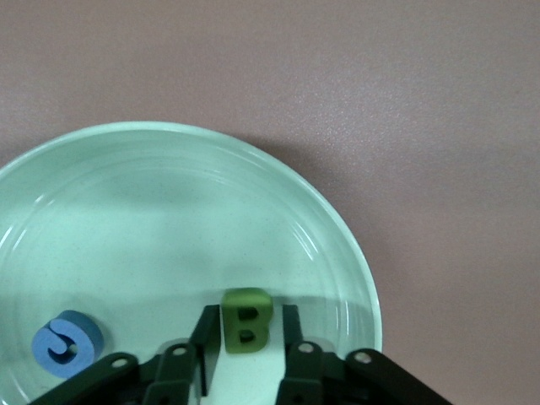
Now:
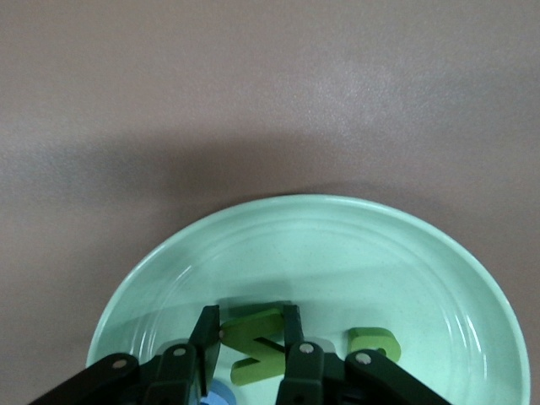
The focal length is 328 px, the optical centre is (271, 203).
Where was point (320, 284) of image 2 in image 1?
[201, 232]
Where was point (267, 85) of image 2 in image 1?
[174, 22]
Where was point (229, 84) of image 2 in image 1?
[137, 14]
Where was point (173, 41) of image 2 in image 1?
out of view
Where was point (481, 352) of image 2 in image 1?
[347, 323]
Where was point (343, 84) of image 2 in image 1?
[249, 35]
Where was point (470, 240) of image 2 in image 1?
[355, 213]
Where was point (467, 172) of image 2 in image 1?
[360, 143]
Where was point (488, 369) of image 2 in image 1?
[350, 341]
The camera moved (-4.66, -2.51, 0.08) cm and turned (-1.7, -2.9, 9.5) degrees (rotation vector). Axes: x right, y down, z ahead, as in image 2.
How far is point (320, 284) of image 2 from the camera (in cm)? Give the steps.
Same point in image 1: (201, 232)
Lens distortion: small
With the camera's turn undone = (201, 232) rotated by (1.7, 2.9, -9.5) degrees = (223, 232)
Disparity in x = 223 - 320 = -97 px
Pixels from centre = 223 - 271 = -48 px
Depth = (focal length * move right - pixels from centre * move ahead) / disparity = (328 * (-4.66) - (-48) * 0.08) / (-97) = (-1528.48 - (-3.84)) / (-97) = -1524.64 / (-97) = 15.7 cm
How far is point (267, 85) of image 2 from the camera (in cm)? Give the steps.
Same point in image 1: (174, 22)
Lens distortion: small
With the camera's turn undone = (174, 22) rotated by (1.7, 2.9, -9.5) degrees = (161, 29)
Disparity in x = 161 - 267 = -106 px
Pixels from centre = 161 - 271 = -110 px
Depth = (focal length * move right - pixels from centre * move ahead) / disparity = (328 * (-4.66) - (-110) * 0.08) / (-106) = (-1528.48 - (-8.8)) / (-106) = -1519.68 / (-106) = 14.3 cm
